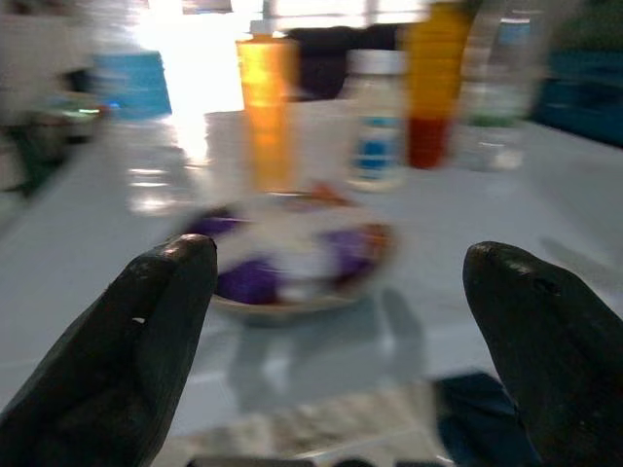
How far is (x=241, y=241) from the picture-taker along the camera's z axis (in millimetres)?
265

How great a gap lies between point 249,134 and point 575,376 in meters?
0.34

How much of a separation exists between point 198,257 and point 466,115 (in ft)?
1.47

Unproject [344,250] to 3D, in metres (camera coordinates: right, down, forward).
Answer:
(0.019, 0.012, 0.263)

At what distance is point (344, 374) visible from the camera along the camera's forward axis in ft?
0.73

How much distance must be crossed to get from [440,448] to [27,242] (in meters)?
0.87

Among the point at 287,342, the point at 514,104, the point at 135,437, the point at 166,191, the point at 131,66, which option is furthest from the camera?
the point at 514,104

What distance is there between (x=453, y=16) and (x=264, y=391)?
0.40 meters

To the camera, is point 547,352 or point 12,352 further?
point 12,352

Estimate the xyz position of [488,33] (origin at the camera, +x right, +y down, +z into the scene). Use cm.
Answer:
(18.5, -21.2, 41.7)

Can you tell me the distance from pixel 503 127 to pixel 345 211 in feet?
0.86

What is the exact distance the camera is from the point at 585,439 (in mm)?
58

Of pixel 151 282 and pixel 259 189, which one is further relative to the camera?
pixel 259 189

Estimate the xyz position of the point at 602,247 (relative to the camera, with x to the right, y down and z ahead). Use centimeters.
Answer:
(22.7, 1.2, 30.8)

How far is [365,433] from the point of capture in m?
0.89

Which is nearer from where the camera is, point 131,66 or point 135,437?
point 135,437

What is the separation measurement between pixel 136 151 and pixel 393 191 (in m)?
0.25

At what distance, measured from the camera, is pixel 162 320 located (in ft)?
0.22

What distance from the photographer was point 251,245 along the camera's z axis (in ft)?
0.85

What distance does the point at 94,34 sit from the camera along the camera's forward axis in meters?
0.30

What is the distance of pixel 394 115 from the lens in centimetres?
38.5

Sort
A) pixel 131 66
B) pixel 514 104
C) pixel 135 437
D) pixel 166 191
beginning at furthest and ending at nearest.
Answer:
pixel 514 104
pixel 166 191
pixel 131 66
pixel 135 437

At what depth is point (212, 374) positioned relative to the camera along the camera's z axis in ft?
0.69
